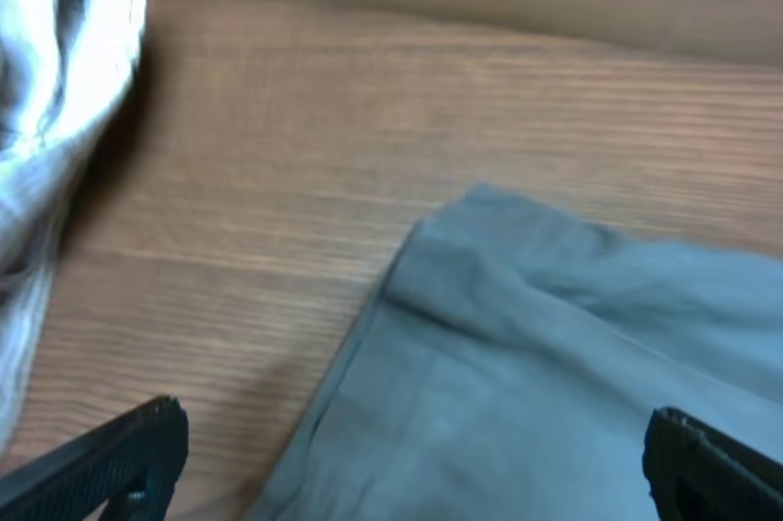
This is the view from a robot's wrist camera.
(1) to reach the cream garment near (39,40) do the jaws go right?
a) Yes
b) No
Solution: b) No
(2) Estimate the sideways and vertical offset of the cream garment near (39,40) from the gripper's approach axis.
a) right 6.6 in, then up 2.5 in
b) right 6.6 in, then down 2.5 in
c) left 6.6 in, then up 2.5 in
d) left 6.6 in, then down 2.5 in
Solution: c) left 6.6 in, then up 2.5 in
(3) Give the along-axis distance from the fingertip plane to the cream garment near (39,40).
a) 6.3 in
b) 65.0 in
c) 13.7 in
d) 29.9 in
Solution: a) 6.3 in
